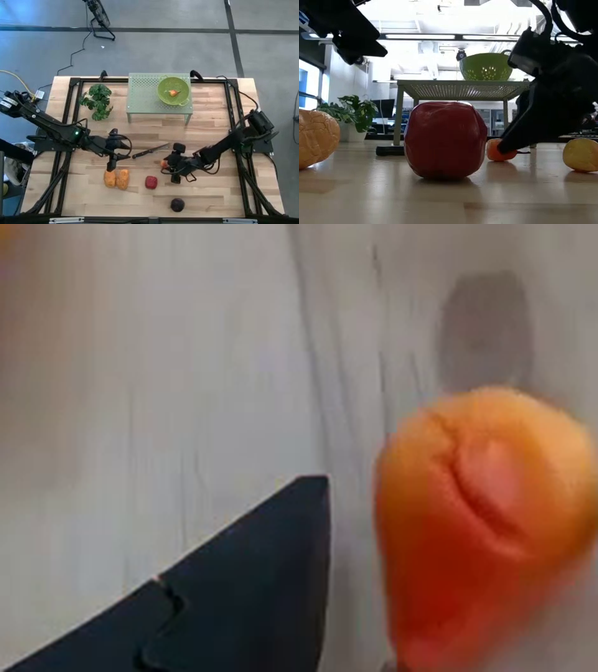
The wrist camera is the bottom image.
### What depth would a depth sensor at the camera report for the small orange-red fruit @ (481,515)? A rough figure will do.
Somewhere near 10 cm.

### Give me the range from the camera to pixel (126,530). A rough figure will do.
The depth is 13 cm.

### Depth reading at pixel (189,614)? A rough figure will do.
7 cm, roughly.

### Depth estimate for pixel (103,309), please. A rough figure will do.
Roughly 15 cm.

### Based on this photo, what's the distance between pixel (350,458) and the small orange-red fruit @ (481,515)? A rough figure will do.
It comes to 3 cm.

